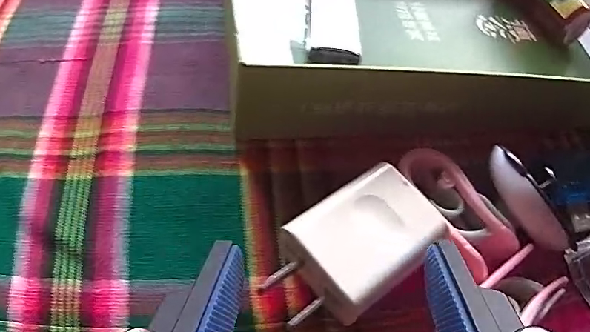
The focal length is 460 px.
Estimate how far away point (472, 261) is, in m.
0.133
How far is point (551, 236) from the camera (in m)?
0.135
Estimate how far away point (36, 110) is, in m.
0.149
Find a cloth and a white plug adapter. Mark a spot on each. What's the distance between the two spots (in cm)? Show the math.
Cloth: at (4, 176), depth ≈ 13.0 cm
White plug adapter: at (367, 236), depth ≈ 12.6 cm
Gap in the image plane ≈ 12.5 cm
Depth gap = 13.0 - 12.6 = 0.4 cm
Total distance = √(gap in the image plane² + depth gap²) = √(12.5² + 0.4²) = 12.5 cm
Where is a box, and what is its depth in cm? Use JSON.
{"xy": [449, 52], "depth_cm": 21.7}
